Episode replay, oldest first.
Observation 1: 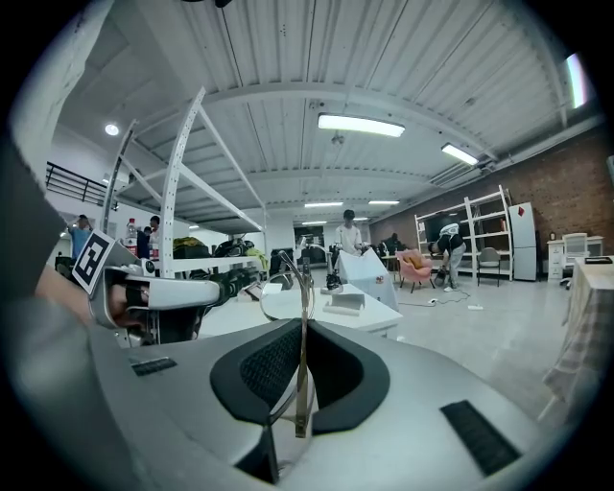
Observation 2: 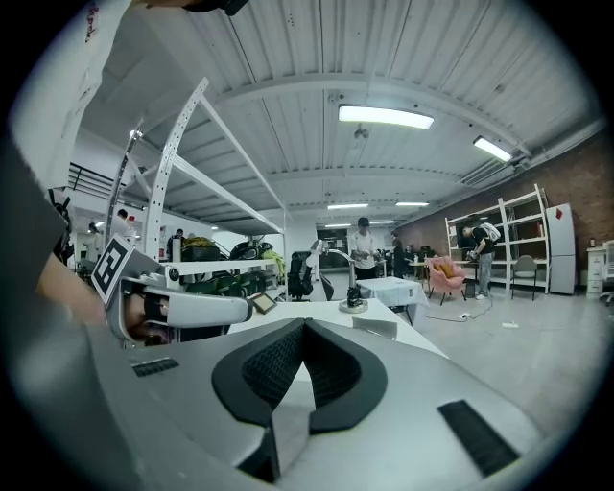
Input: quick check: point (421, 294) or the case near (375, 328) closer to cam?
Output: The case near (375, 328)
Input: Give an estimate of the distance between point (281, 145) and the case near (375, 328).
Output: 2.72 m
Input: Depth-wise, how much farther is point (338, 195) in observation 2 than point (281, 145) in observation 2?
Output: 2.09 m
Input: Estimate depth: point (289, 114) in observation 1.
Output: 1.59 m
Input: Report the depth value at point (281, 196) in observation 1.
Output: 4.33 m
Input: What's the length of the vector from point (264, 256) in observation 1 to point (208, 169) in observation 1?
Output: 1.21 m
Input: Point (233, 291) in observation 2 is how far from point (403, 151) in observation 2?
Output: 3.42 m
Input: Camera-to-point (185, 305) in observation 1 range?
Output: 0.11 m
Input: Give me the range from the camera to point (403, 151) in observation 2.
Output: 2.16 m
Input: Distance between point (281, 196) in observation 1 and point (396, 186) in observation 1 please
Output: 3.67 m
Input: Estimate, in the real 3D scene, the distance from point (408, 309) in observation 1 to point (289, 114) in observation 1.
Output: 3.40 m
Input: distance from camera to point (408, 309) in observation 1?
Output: 1.92 m
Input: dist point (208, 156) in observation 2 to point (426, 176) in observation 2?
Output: 4.14 m
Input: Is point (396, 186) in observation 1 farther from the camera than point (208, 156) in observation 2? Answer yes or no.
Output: Yes
